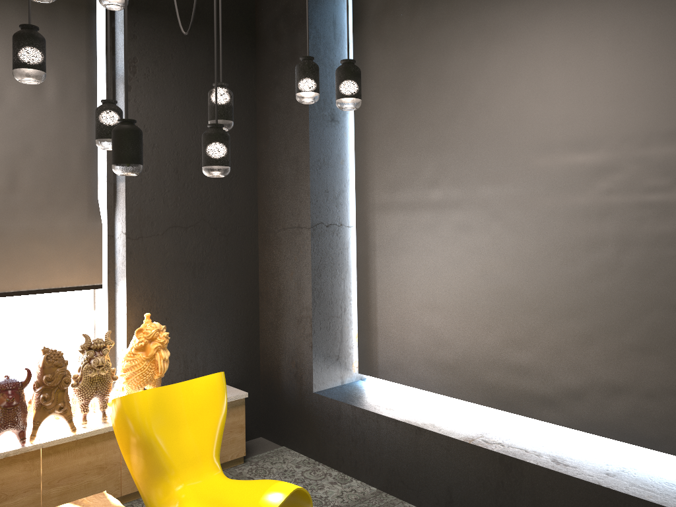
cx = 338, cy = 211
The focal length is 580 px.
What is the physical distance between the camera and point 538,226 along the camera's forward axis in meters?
3.42

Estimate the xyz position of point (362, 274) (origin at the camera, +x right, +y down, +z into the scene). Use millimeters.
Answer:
(186, 493, 4516)

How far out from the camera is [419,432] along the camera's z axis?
3.53 m

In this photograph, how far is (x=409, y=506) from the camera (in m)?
3.56

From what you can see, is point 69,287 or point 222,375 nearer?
point 222,375

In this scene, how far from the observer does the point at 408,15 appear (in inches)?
164

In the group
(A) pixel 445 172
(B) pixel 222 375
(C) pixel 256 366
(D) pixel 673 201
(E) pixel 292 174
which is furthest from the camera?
(C) pixel 256 366

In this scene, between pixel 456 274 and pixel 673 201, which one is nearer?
pixel 673 201

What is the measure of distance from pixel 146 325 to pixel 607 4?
3.29 metres

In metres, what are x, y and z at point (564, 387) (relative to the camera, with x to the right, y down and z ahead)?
(1.28, 1.00, 3.30)

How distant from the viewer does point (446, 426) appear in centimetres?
353

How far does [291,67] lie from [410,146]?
3.74 feet

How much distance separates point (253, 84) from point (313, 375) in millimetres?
2370

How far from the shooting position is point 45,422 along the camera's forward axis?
363cm

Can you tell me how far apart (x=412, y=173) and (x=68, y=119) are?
7.96ft

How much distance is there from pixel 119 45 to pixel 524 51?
2.76 meters

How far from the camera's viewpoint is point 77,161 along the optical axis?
408 cm

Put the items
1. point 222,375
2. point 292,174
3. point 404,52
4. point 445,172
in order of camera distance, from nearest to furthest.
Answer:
point 222,375 < point 445,172 < point 404,52 < point 292,174

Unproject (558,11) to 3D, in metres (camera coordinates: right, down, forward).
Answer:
(1.26, -1.14, 3.33)

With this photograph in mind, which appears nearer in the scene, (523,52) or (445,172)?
(523,52)

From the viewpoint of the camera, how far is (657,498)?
2.59 meters

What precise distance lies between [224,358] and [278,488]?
1771 millimetres

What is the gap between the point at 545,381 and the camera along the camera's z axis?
3386 mm
